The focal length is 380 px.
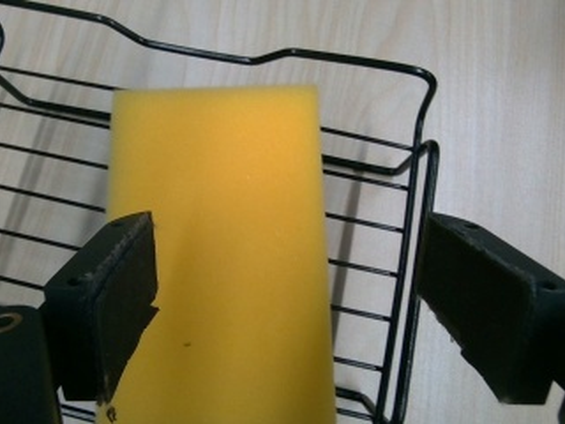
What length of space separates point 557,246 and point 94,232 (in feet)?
0.733

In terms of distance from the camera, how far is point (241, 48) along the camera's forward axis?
0.206 meters

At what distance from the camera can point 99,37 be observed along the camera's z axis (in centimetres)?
20.3

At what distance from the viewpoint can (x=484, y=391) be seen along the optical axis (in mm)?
176

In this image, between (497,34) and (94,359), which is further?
(497,34)

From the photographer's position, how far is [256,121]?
133 millimetres

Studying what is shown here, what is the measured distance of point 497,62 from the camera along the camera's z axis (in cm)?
21.3

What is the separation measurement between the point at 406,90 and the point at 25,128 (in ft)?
0.661

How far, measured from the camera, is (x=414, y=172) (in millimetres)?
160

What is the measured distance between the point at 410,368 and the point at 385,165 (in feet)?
0.327

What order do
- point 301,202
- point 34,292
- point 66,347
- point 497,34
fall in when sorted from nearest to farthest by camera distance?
1. point 66,347
2. point 301,202
3. point 34,292
4. point 497,34

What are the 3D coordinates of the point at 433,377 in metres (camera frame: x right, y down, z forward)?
(0.067, 0.074, 0.176)

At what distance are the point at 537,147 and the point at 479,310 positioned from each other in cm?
16.1

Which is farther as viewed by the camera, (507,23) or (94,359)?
(507,23)

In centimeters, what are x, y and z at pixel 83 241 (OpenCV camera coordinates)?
(-9.7, 1.4, 17.9)

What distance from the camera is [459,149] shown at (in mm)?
201

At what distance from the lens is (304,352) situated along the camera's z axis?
0.117 meters

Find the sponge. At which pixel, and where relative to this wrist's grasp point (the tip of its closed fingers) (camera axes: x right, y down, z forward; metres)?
(221, 246), offset (-0.021, 0.004, 0.010)
